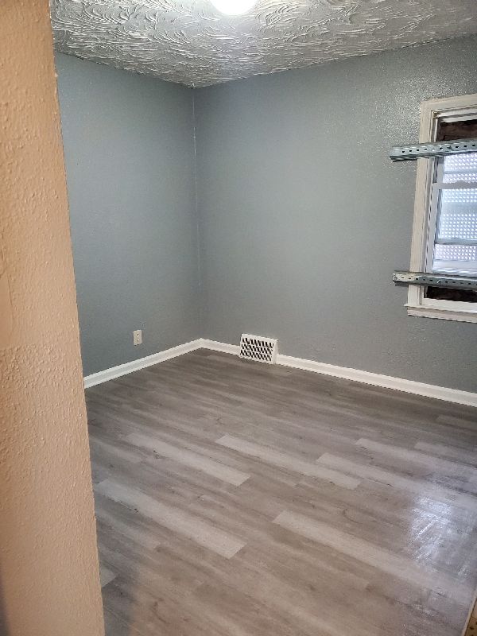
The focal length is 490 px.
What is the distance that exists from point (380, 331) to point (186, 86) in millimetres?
2510

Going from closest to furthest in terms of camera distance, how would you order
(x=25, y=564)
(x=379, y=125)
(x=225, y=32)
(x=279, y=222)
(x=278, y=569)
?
(x=25, y=564), (x=278, y=569), (x=225, y=32), (x=379, y=125), (x=279, y=222)

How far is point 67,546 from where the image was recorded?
0.92 meters

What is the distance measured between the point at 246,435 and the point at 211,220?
6.84ft

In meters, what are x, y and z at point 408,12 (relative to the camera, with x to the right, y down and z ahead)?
(0.86, -1.55, 2.46)

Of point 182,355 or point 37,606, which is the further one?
point 182,355

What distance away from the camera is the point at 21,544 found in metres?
0.83

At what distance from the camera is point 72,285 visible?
836 millimetres

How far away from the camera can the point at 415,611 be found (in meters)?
1.60

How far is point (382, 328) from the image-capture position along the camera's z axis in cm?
349

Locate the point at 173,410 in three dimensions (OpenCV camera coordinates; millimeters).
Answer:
(-424, 607, 3193)

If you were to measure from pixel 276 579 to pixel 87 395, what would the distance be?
208 cm

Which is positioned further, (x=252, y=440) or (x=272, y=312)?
(x=272, y=312)

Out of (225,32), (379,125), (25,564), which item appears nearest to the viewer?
(25,564)

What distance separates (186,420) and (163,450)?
390 mm

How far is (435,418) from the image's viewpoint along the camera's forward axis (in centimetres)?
303

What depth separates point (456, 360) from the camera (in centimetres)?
322

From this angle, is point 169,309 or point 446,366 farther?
point 169,309

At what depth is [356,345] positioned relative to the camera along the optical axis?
3.63m

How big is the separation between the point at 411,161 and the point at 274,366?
1.84 meters

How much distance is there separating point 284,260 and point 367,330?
2.82ft

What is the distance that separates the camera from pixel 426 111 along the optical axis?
3.04 metres

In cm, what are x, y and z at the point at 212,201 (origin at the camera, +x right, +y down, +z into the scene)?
(-22, -100, 419)
